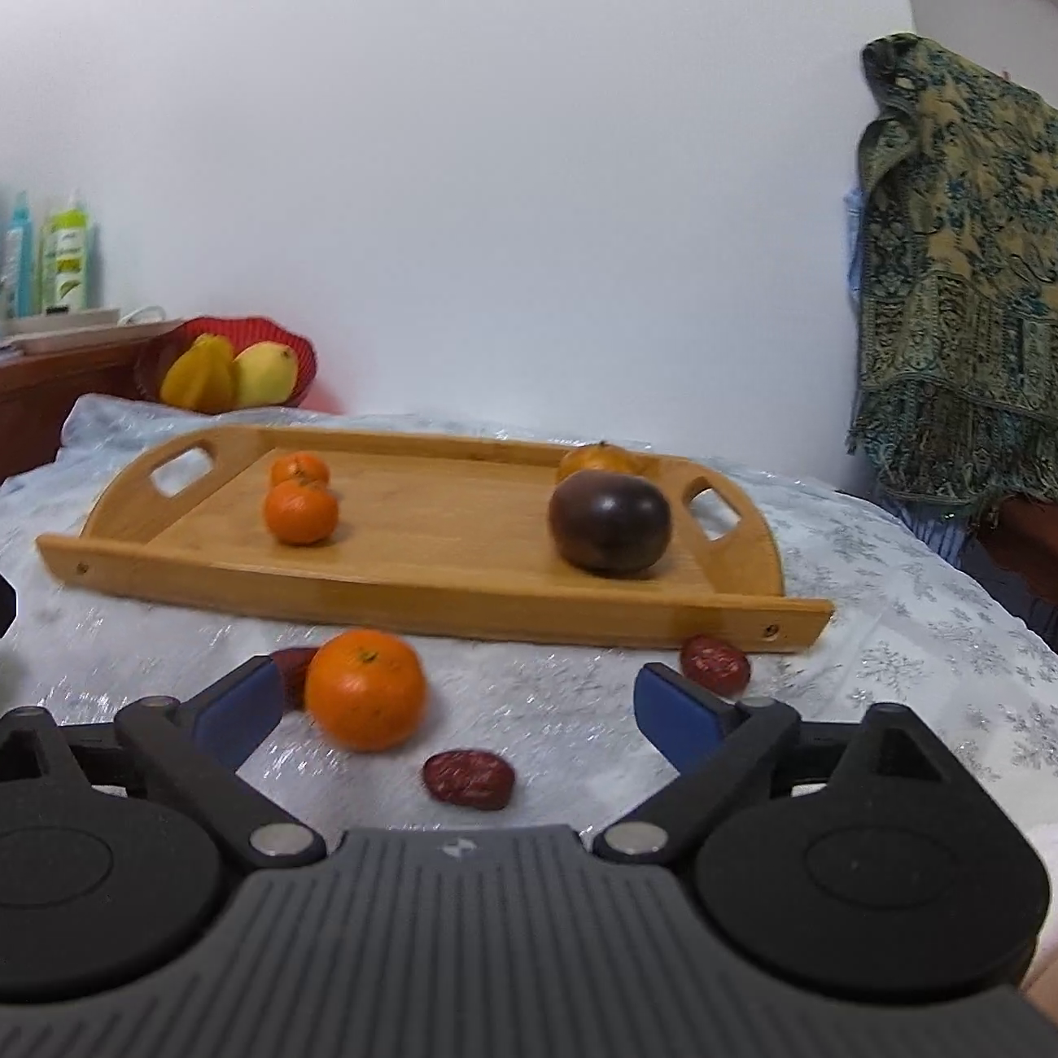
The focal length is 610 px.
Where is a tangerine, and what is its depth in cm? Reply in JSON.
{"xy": [367, 688], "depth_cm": 18.4}
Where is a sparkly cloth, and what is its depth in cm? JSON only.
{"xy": [918, 633], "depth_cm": 26.9}
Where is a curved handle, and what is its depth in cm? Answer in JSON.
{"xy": [132, 512], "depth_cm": 30.0}
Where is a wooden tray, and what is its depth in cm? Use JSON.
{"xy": [439, 545], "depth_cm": 32.3}
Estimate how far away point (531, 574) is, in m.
0.30
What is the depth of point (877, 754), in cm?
6.9
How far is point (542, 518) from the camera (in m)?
0.37
